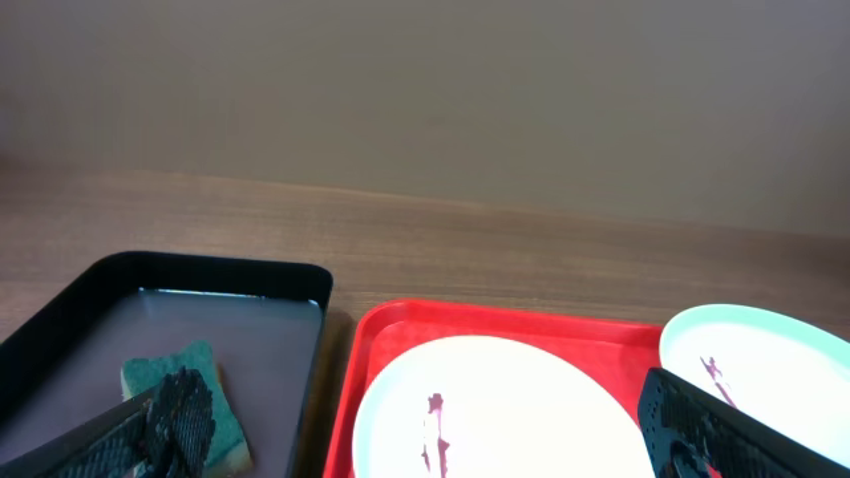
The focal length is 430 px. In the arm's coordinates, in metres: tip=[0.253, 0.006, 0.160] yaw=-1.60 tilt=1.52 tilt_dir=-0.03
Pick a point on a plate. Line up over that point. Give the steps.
Plate: at (482, 409)
Spot straight below the gripper: below the image
Error right in the image: about 0.062 m
Error up in the image: about 0.140 m
Image right, in the arm's axes = (cos(yaw), sin(yaw)) = (cos(-1.60), sin(-1.60)) = (-0.029, -1.000)
Image up, in the arm's axes = (-sin(yaw), cos(yaw)) = (1.000, -0.029)
Move = error right * image right + error up * image up = 0.062 * (-0.029, -1.000) + 0.140 * (1.000, -0.029) = (0.138, -0.066) m
New position = tip + move = (0.253, 0.006) + (0.138, -0.066) = (0.391, -0.060) m
Distance to move = sqrt(0.138^2 + (-0.066)^2) = 0.153 m
Lined up to begin with (within 0.02 m)? 0.153 >= 0.02, so no
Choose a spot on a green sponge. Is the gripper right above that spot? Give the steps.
Green sponge: at (229, 436)
Spot straight below the gripper: below the image
Error right in the image: about -0.091 m
Error up in the image: about 0.087 m
Image right, in the arm's axes = (cos(yaw), sin(yaw)) = (cos(-1.60), sin(-1.60)) = (-0.029, -1.000)
Image up, in the arm's axes = (-sin(yaw), cos(yaw)) = (1.000, -0.029)
Move = error right * image right + error up * image up = -0.091 * (-0.029, -1.000) + 0.087 * (1.000, -0.029) = (0.090, 0.088) m
New position = tip + move = (0.253, 0.006) + (0.090, 0.088) = (0.343, 0.094) m
Distance to move = sqrt(0.090^2 + 0.088^2) = 0.126 m
Lined up (within 0.02 m)? 0.126 >= 0.02, so no
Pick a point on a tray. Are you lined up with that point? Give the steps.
Tray: at (608, 347)
Spot straight below the gripper: below the image
Error right in the image: about 0.185 m
Error up in the image: about 0.221 m
Image right, in the arm's axes = (cos(yaw), sin(yaw)) = (cos(-1.60), sin(-1.60)) = (-0.029, -1.000)
Image up, in the arm's axes = (-sin(yaw), cos(yaw)) = (1.000, -0.029)
Move = error right * image right + error up * image up = 0.185 * (-0.029, -1.000) + 0.221 * (1.000, -0.029) = (0.216, -0.191) m
New position = tip + move = (0.253, 0.006) + (0.216, -0.191) = (0.469, -0.185) m
Distance to move = sqrt(0.216^2 + (-0.191)^2) = 0.288 m
Lined up (within 0.02 m)? 0.288 >= 0.02, so no
